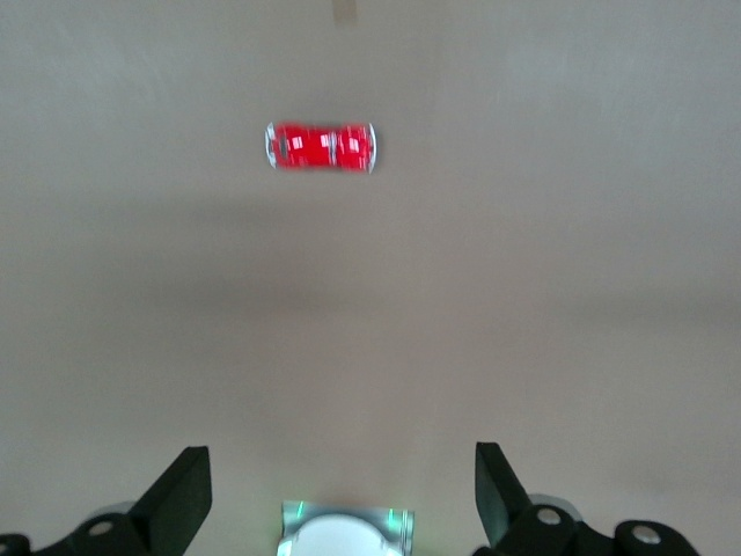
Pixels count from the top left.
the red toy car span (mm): 117
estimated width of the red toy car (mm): 42
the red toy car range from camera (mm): 472
